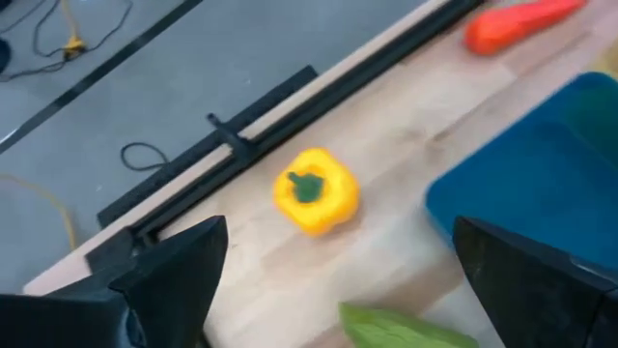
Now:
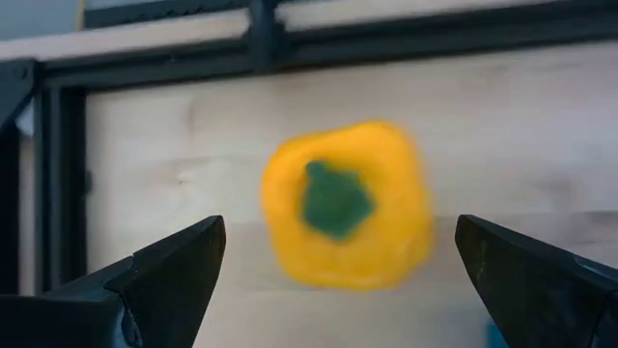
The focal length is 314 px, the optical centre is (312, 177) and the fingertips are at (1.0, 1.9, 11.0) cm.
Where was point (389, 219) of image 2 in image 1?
[332, 182]
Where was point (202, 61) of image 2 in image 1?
[215, 178]
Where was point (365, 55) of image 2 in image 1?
[292, 130]
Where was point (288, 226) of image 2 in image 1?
[296, 209]
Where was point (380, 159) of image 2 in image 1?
[315, 161]
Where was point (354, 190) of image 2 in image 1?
[312, 179]
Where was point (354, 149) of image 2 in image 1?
[303, 163]
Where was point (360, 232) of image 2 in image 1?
[324, 193]
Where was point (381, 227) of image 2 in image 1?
[331, 186]
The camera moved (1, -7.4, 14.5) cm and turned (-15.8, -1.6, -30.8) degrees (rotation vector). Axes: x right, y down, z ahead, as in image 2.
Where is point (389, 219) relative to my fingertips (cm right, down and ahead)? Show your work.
Match in image 1: (332, 182)
Lens distortion: small
With the camera's turn undone = (332, 182) rotated by (15.8, 1.6, 30.8) degrees = (359, 110)
Shift in y = 110 − 219 = -109 px
Pixels from centre = 110 − 177 = -67 px
Depth = (focal length × move down − pixels from centre × move ahead) / shift = (314 × (-7.4) − (-67) × 14.5) / (-109) = (-2323.6 − (-971.5)) / (-109) = -1352.1 / (-109) = 12.4 cm
Right of the camera = (x − centre x) × depth / focal length = (389 − 312) × 12.4 / 314 = 3.0 cm
Down from the camera = (y − centre y) × depth / focal length = (219 − 177) × 12.4 / 314 = 1.7 cm
Offset = (right, down, depth) − fingertips = (3.0, 1.7, 12.4) − (1.0, 1.9, 11.0) = (2.0, -0.2, 1.4) cm
Between the fingers? maybe
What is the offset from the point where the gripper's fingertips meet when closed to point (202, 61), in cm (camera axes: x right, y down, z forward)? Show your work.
Match in image 1: (215, 178)
Lens distortion: small
With the camera's turn undone = (215, 178) rotated by (15.8, 1.6, 30.8) degrees = (256, 43)
Shift in x = 256 − 202 = 54 px
Pixels from centre = 256 − 312 = -56 px
Depth = (focal length × move right − pixels from centre × move ahead) / shift = (314 × 1 − (-56) × 14.5) / 54 = (314 − (-812)) / 54 = 1126 / 54 = 20.9 cm
Right of the camera = (x − centre x) × depth / focal length = (202 − 312) × 20.9 / 314 = -7.3 cm
Down from the camera = (y − centre y) × depth / focal length = (61 − 177) × 20.9 / 314 = -7.7 cm
Offset = (right, down, depth) − fingertips = (-7.3, -7.7, 20.9) − (1.0, 1.9, 11.0) = (-8.3, -9.6, 9.9) cm
Between the fingers? no
